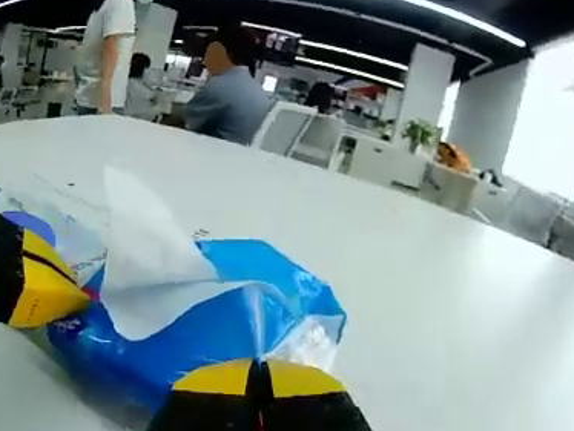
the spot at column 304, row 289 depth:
16.2 centimeters.
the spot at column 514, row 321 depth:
31.6 centimeters.
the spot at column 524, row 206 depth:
166.7 centimeters.
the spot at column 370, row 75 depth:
520.0 centimeters.
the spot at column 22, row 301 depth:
9.6 centimeters.
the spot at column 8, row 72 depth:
342.7 centimeters.
